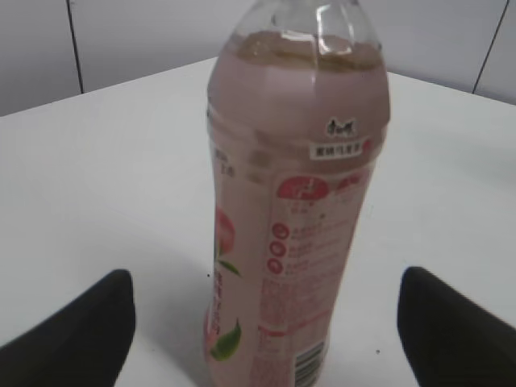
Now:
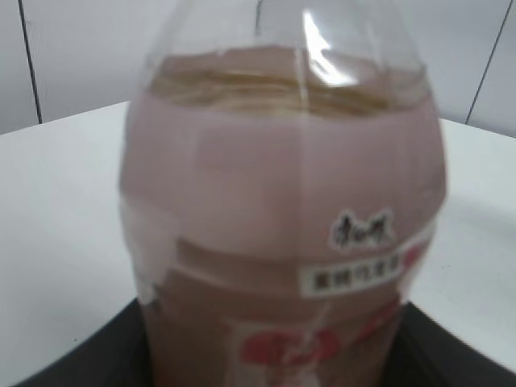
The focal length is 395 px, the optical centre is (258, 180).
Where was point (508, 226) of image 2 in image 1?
[495, 181]
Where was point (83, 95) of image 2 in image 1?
[118, 68]
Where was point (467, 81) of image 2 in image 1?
[474, 54]
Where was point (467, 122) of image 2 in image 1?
[474, 91]
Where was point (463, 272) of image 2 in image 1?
[448, 215]
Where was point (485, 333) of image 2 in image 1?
[460, 258]
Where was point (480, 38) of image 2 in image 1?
[487, 12]
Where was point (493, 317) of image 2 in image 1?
[468, 247]
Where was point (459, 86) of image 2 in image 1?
[466, 58]
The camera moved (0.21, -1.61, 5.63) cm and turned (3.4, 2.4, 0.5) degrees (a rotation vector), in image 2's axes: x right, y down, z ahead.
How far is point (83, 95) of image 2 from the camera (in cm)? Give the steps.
Same point in image 1: (118, 68)
Lens distortion: small
With the camera's turn undone = (118, 68) rotated by (-3.4, -2.4, -0.5) degrees = (100, 93)
Disparity in x = 100 - 83 = 17 px
Pixels from centre = 100 - 258 = -158 px
Depth = (focal length · move right - pixels from centre · move ahead) / disparity = (395 · 0.21 - (-158) · 5.63) / 17 = (82.95 - (-889.54)) / 17 = 972.49 / 17 = 57.2 cm
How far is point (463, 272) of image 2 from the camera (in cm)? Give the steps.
Same point in image 1: (448, 215)
Lens distortion: small
With the camera's turn undone = (448, 215) rotated by (-3.4, -2.4, -0.5) degrees = (430, 236)
Disparity in y = 236 - 272 = -36 px
Pixels from centre = 236 - 180 = 56 px
Depth = (focal length · move down - pixels from centre · move ahead) / disparity = (395 · (-1.61) - 56 · 5.63) / (-36) = (-635.95 - 315.28) / (-36) = -951.23 / (-36) = 26.4 cm
